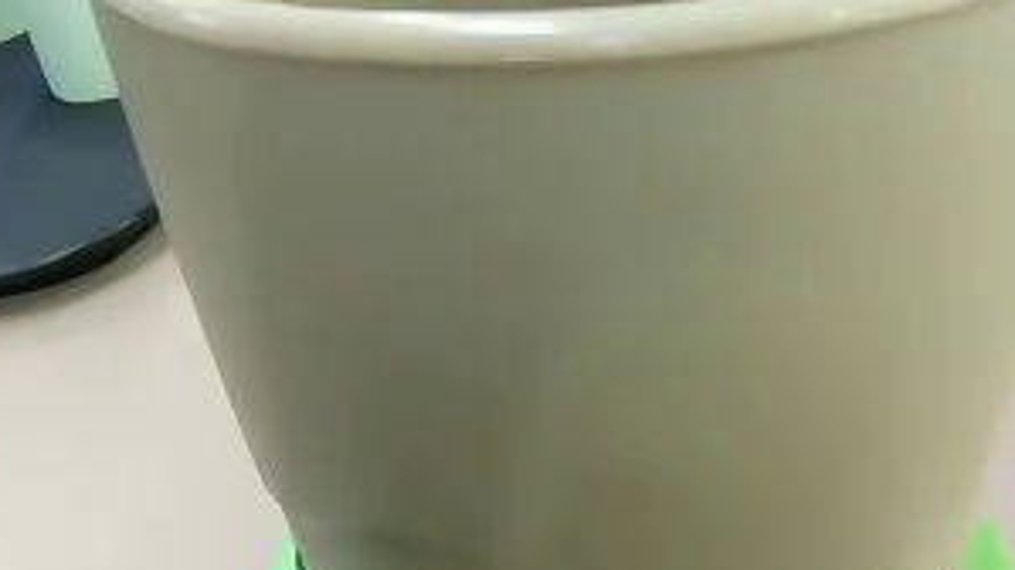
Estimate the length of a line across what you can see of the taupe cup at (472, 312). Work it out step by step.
Physical size ≈ 6.0 cm
Edges: (179, 253), (994, 418)
Apparent size = √((994 - 179)² + (418 - 253)²) = 832 px
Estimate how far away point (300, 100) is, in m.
0.064
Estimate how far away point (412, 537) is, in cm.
8.7
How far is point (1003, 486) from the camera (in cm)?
25.5
